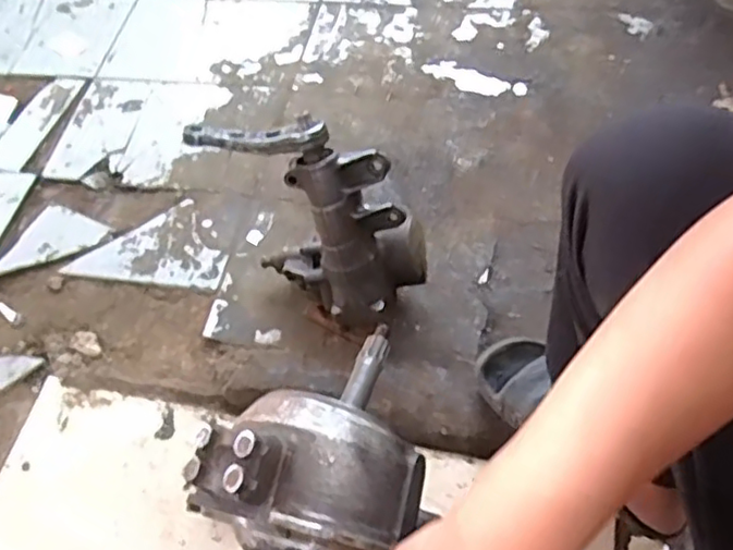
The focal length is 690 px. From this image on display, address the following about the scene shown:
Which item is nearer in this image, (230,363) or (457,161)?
(230,363)

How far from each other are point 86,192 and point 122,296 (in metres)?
0.224

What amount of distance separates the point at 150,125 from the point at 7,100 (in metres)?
0.280

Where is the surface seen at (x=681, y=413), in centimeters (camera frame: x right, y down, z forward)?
(15.7, 6.9, 34.5)

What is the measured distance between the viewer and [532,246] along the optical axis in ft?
3.422

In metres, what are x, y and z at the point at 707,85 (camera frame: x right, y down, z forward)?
(0.563, -0.313, 1.151)

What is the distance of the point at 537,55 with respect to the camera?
1.247 metres

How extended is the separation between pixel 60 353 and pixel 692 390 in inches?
35.60

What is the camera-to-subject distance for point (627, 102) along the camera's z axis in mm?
1146

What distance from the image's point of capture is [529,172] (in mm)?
1103

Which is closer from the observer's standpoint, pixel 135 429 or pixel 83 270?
pixel 135 429

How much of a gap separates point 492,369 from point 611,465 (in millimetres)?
541

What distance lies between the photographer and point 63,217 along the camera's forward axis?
111.4 cm

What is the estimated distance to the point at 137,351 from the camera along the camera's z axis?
1.011 meters

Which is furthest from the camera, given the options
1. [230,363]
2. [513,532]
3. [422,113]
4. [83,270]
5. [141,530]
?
[422,113]

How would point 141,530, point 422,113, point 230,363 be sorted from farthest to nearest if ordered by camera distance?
point 422,113, point 230,363, point 141,530

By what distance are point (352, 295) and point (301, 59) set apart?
583mm

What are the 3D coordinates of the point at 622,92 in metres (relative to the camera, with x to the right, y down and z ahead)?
(0.428, -0.306, 1.164)

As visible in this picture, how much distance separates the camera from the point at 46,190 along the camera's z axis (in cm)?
115.5

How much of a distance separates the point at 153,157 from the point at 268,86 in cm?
24.3

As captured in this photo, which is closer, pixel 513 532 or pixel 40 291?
pixel 513 532

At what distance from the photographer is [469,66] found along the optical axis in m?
1.248

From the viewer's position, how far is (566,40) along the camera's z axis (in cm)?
125.4
